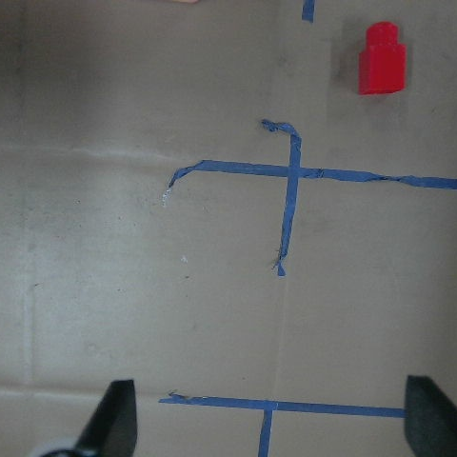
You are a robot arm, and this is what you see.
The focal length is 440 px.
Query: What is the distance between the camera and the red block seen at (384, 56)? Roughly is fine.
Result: around 0.38 meters
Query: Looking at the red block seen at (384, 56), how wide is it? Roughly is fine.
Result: around 0.04 meters
